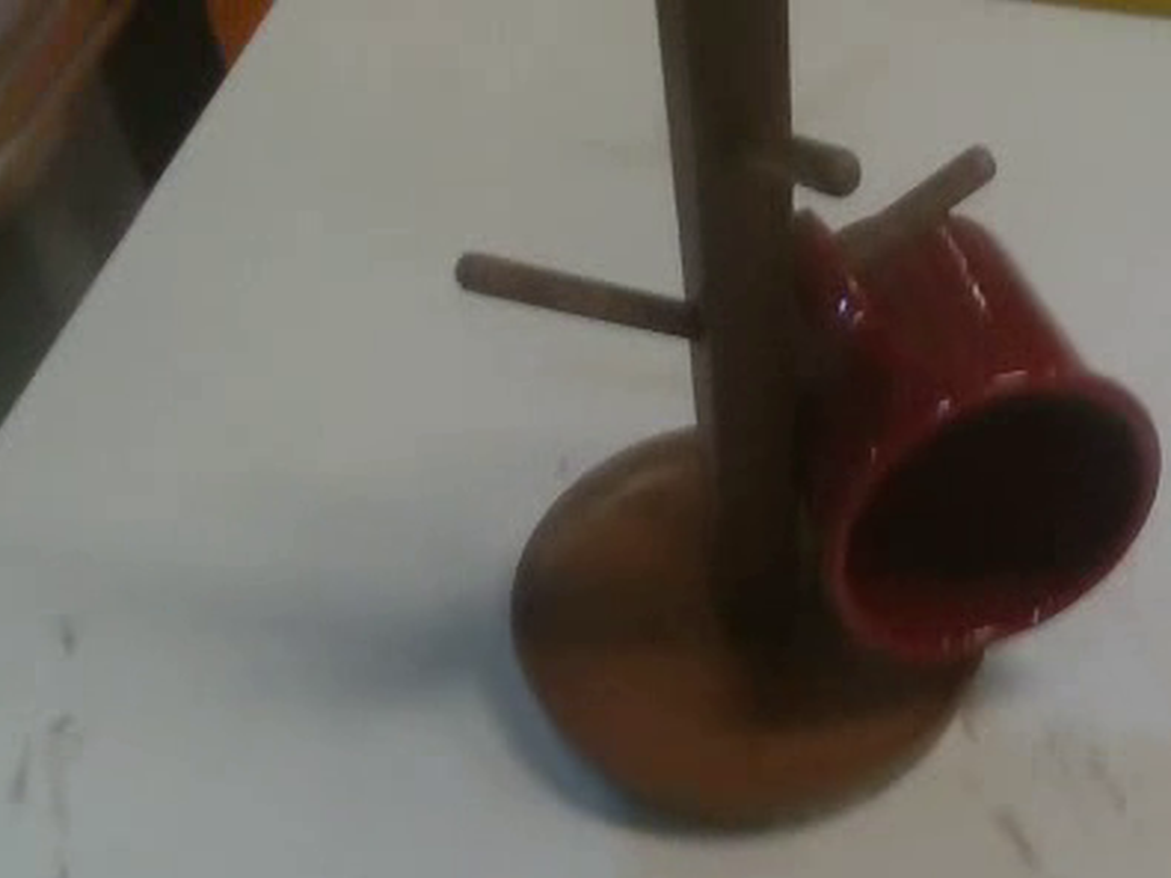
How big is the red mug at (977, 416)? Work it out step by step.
Actual size ≈ 11.9 cm
Edge pixels: (975, 224), (981, 648)
Apparent size = √((981 − 975)² + (648 − 224)²) = 424 px
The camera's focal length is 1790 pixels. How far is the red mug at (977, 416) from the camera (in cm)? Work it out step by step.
Depth = focal length × actual size ÷ apparent size = 1790 × 11.9 ÷ 424 = 50.2 cm
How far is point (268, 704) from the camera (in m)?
0.55
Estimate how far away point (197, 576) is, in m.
0.57
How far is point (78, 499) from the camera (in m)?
0.59
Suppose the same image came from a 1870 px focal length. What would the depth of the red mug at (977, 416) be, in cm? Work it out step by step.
Depth = focal length × actual size ÷ apparent size = 1870 × 11.9 ÷ 424 = 52.5 cm
